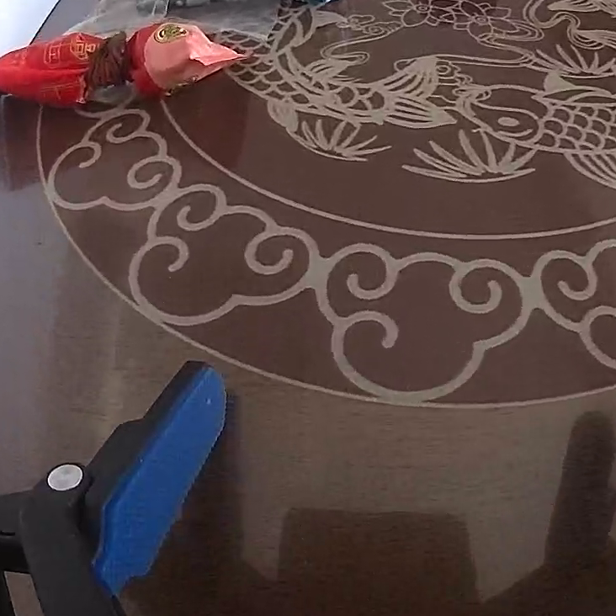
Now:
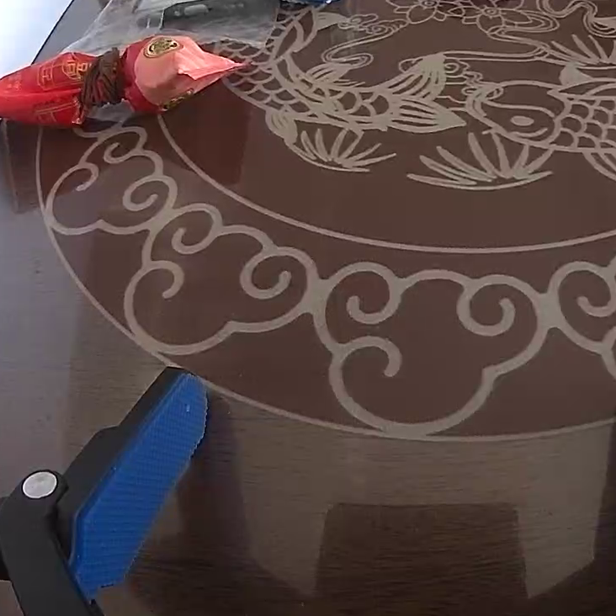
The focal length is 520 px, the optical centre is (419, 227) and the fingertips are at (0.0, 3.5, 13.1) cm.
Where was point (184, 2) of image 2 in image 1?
out of view
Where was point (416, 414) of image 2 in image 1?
[411, 383]
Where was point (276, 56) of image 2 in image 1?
[277, 50]
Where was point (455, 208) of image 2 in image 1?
[446, 198]
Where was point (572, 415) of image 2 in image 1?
[554, 387]
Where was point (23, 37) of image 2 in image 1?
[22, 15]
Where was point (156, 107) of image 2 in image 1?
[161, 91]
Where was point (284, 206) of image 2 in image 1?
[286, 189]
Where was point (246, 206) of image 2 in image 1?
[249, 188]
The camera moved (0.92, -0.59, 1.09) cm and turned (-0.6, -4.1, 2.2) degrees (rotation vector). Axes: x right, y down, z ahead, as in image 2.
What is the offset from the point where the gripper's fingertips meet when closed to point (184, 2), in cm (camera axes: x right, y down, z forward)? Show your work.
In image 1: out of view, so can't triangulate
Depth ≈ 20.1 cm
Right of the camera ≈ -10.6 cm
Down from the camera ≈ -10.1 cm
Offset = (right, down, depth) - fingertips = (-10.6, -10.1, 20.1) - (0.0, 3.5, 13.1) = (-10.6, -13.6, 7.0) cm
Would the fingertips close on that exact spot? no
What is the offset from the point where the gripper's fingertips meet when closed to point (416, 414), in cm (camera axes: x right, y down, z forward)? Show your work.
In image 1: (411, 383)
Lens distortion: small
Corrected for the turn = (411, 383) rotated by (0.6, 4.1, -2.2) degrees = (454, 377)
Parallax in x = 454 - 416 = 38 px
Pixels from centre = 454 - 419 = 35 px
Depth = (focal length * move right - pixels from centre * move ahead) / parallax = (520 * 0.92 - 35 * 1.09) / 38 = (478.4 - 38.15) / 38 = 440.25 / 38 = 11.6 cm
Right of the camera ≈ -0.1 cm
Down from the camera ≈ 4.4 cm
Offset = (right, down, depth) - fingertips = (-0.1, 4.4, 11.6) - (0.0, 3.5, 13.1) = (-0.1, 0.9, -1.5) cm
Would the fingertips close on that exact spot? yes
